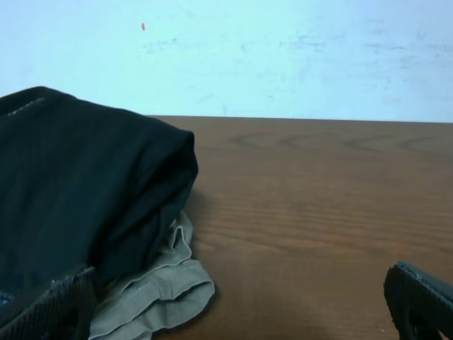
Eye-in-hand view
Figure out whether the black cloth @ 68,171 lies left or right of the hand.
left
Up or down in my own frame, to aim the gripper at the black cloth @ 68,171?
down
